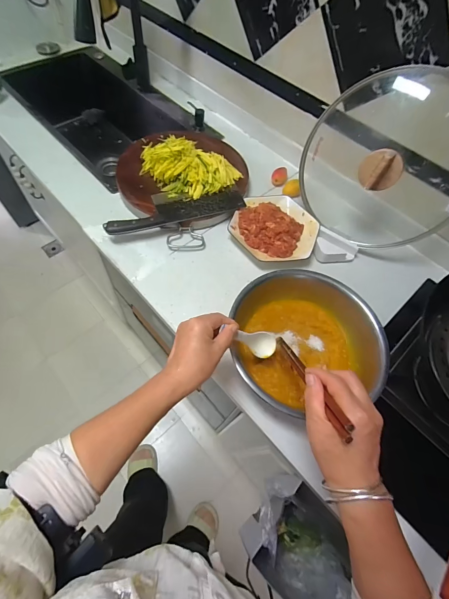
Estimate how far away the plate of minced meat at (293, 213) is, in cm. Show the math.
Edges: (228, 228), (319, 228)
True size: about 20.9 cm
Size in pixels = 319 - 228 = 91 px
Focal length: about 290 px
Depth = focal length * true size / size in pixels = 290 * 20.9 / 91 = 66.6 cm
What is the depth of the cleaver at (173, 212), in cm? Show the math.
Edges: (102, 228), (244, 199)
True size: about 33.2 cm
Size in pixels = sqrt((244 - 102)^2 + (228 - 199)^2) = 145 px
Depth = focal length * true size / size in pixels = 290 * 33.2 / 145 = 66.4 cm
